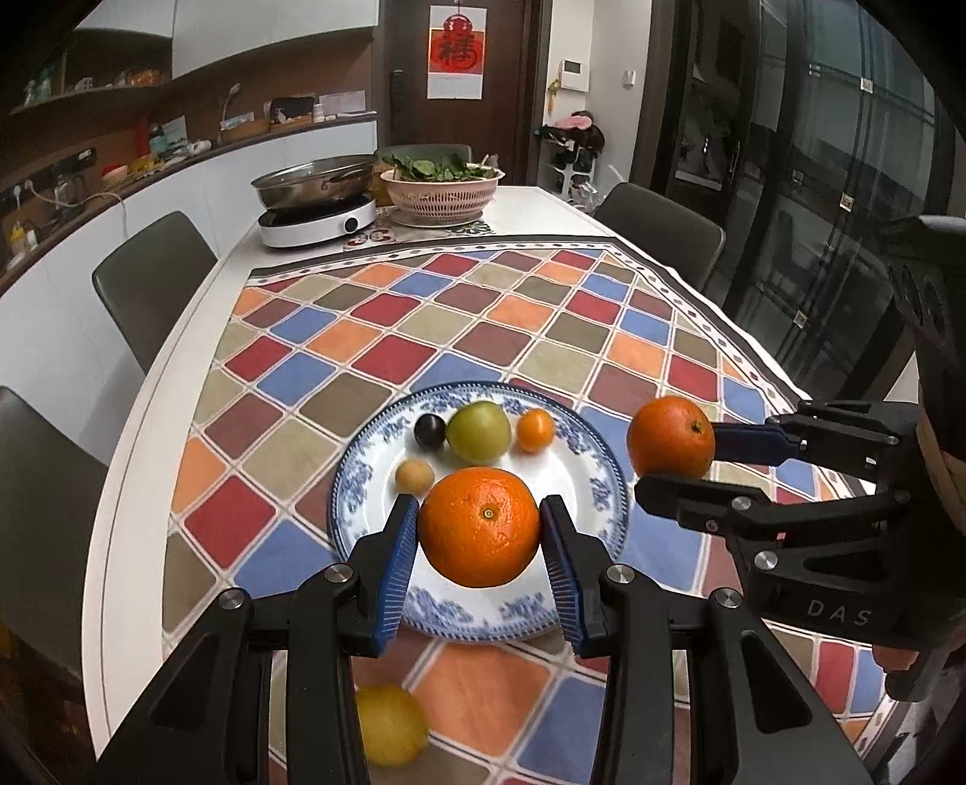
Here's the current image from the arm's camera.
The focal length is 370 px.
From the viewpoint of this photo, the desk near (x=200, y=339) is 40.1 centimetres away.
From the look of it, the orange is 10.2 centimetres from the camera.
The span of the orange from edge to edge is 3.7 centimetres.
distance from the orange near (x=479, y=526) to the plate near (x=375, y=490) is roughly 17.8 centimetres
